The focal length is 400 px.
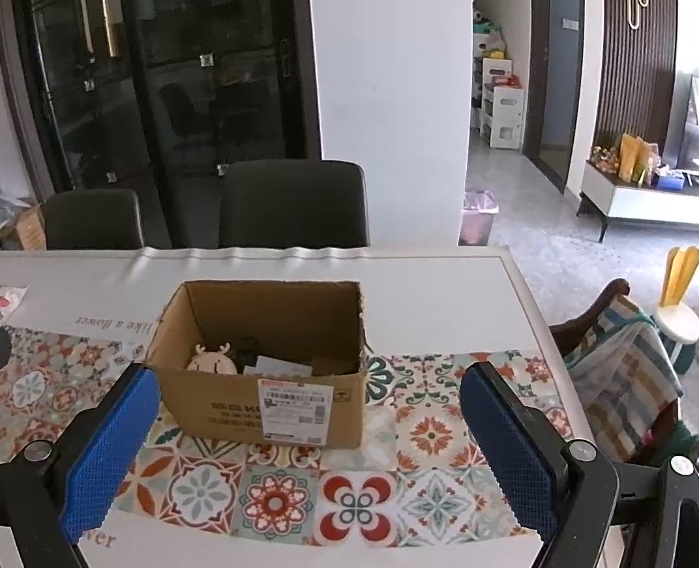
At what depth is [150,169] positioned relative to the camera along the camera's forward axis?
5.653 feet

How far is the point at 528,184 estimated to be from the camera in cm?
288.9

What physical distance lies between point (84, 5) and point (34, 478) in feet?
6.84

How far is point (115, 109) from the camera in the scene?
154.6 centimetres

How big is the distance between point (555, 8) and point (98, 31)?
11.369ft

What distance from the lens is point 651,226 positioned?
85.17 inches

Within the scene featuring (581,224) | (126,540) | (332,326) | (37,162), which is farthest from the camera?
(581,224)

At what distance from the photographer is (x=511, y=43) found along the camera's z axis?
3166mm

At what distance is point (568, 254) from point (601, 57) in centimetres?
127.1

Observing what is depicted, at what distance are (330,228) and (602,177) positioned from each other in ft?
6.60

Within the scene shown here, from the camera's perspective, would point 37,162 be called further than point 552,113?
No

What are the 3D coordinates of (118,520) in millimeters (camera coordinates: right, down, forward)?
(-268, 294, 366)

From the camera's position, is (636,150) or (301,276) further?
(636,150)

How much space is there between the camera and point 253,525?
0.39 metres

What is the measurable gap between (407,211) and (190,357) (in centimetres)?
134.7

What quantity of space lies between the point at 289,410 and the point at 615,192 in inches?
92.90

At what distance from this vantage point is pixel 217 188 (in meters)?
1.77

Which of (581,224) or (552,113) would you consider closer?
(581,224)

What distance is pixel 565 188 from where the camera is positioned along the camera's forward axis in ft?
8.67

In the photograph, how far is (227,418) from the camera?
0.43m

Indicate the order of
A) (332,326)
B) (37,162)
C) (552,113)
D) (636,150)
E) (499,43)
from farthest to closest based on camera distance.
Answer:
1. (499,43)
2. (552,113)
3. (636,150)
4. (37,162)
5. (332,326)

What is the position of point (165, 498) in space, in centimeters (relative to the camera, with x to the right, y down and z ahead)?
(-21.4, 26.6, 40.1)

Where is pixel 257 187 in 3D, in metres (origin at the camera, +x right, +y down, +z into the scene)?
(-0.229, -0.241, 0.968)
